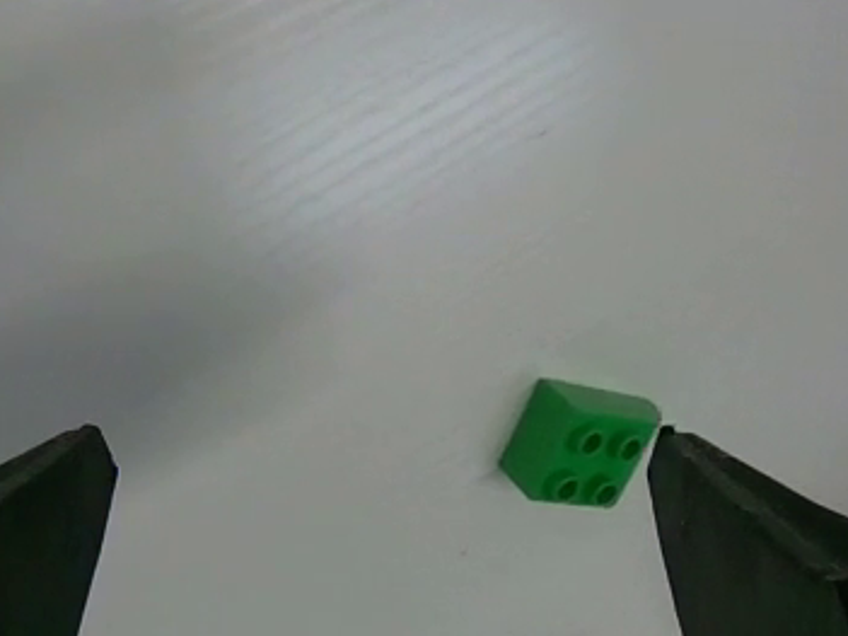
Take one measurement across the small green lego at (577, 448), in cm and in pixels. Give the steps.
True size ≈ 3.5 cm
Opposite edges: (567, 503), (590, 387)
Size in pixels = √((590 − 567)² + (503 − 387)²) = 118 px
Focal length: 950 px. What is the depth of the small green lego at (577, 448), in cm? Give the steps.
Depth = focal length × true size ÷ size in pixels = 950 × 3.5 ÷ 118 = 28.2 cm
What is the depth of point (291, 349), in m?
0.239
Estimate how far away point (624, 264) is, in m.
0.276
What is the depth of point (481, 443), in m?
0.283
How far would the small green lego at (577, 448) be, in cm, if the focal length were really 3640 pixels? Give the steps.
Depth = focal length × true size ÷ size in pixels = 3640 × 3.5 ÷ 118 = 108.0 cm
